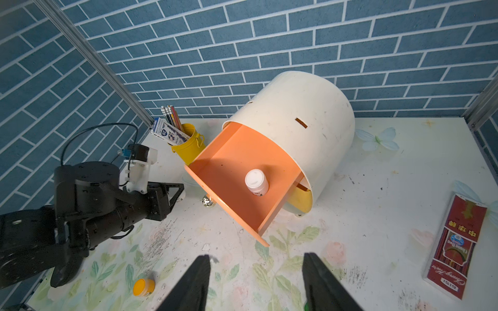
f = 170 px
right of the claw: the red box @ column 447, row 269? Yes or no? Yes.
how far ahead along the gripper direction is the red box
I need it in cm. 14.4
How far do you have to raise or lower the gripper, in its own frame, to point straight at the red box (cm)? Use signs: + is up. -22.1
